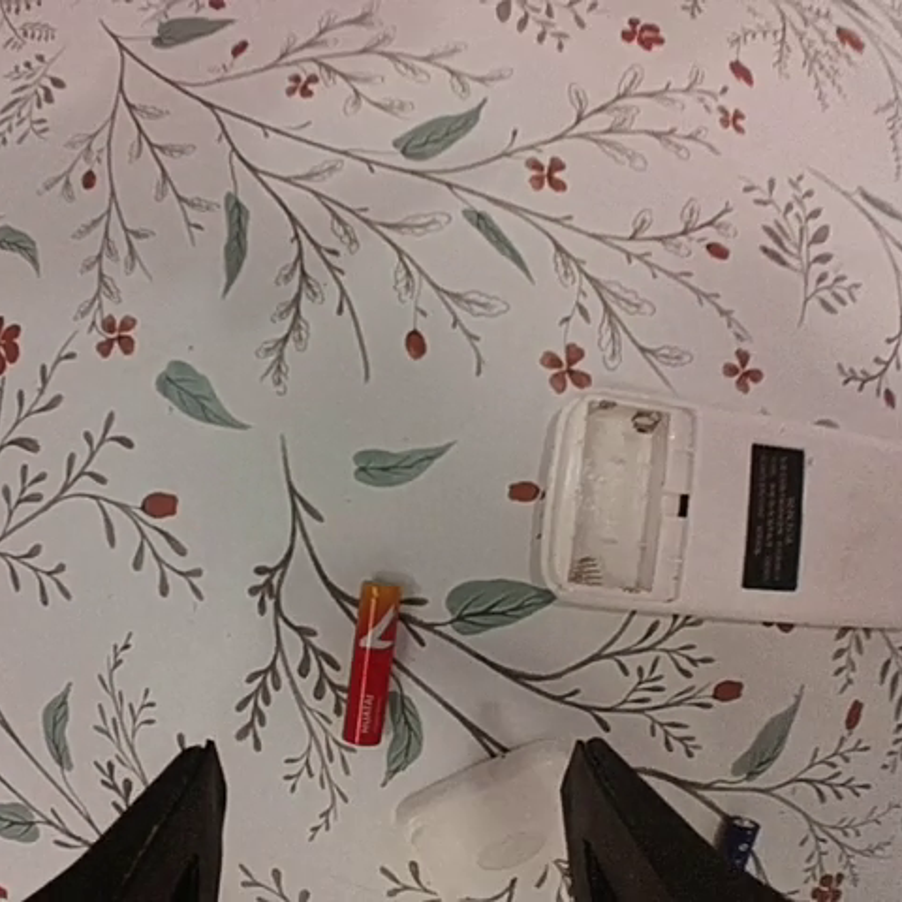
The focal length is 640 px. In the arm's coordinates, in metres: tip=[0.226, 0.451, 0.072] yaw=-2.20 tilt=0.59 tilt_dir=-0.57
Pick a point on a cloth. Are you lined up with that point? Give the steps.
Cloth: at (62, 470)
Spot straight below the gripper: (401, 689)
Offset right in the image ≈ -0.100 m
Offset up in the image ≈ 0.061 m
Image right, in the arm's axes = (cos(yaw), sin(yaw)) = (cos(-2.20), sin(-2.20)) = (-0.589, -0.808)
Image up, in the arm's axes = (-sin(yaw), cos(yaw)) = (0.808, -0.589)
Move = offset right × image right + offset up × image up = -0.100 × (-0.589, -0.808) + 0.061 × (0.808, -0.589) = (0.108, 0.045) m
Goal = tip + move = (0.226, 0.451) + (0.108, 0.045) = (0.334, 0.496) m
Distance to move = √(0.108² + 0.045²) = 0.117 m
Lined up (within 0.02 m)? 0.117 ≥ 0.02, so no
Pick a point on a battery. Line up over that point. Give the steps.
Battery: at (373, 690)
Spot straight below the gripper: (401, 689)
Offset right in the image ≈ -0.007 m
Offset up in the image ≈ 0.001 m
Image right, in the arm's axes = (cos(yaw), sin(yaw)) = (cos(-2.20), sin(-2.20)) = (-0.589, -0.808)
Image up, in the arm's axes = (-sin(yaw), cos(yaw)) = (0.808, -0.589)
Move = offset right × image right + offset up × image up = -0.007 × (-0.589, -0.808) + 0.001 × (0.808, -0.589) = (0.005, 0.005) m
Goal = tip + move = (0.226, 0.451) + (0.005, 0.005) = (0.231, 0.456) m
Distance to move = √(0.005² + 0.005²) = 0.007 m
Lined up before the move (within 0.02 m)? 0.007 < 0.02, so yes
